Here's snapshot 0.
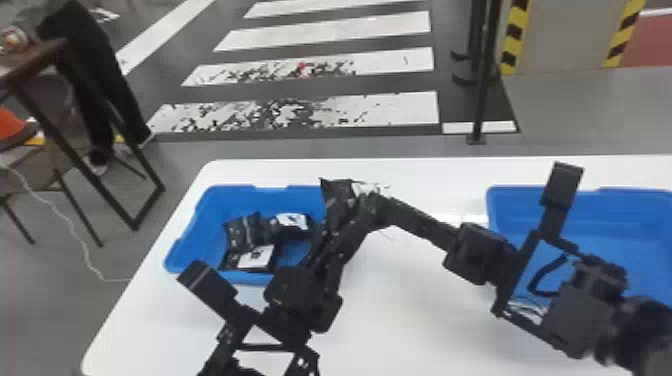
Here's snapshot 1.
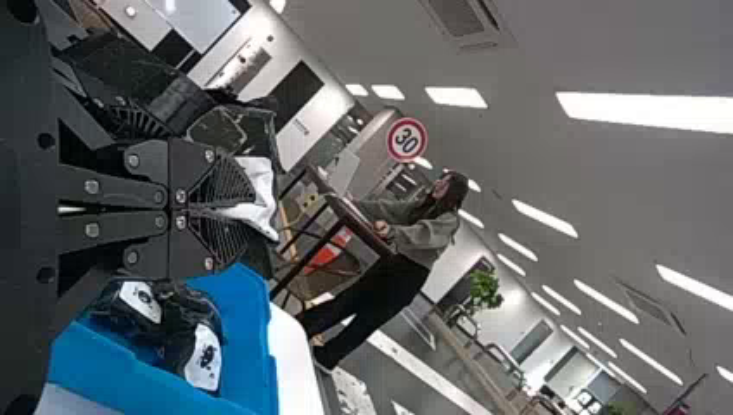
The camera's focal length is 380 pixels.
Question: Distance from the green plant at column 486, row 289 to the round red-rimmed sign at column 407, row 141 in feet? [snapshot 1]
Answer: 12 feet.

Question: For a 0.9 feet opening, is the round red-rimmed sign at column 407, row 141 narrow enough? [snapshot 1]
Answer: No.

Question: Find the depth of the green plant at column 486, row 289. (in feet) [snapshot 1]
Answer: 22 feet.

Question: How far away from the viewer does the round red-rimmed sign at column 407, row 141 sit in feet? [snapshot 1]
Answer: 13 feet.

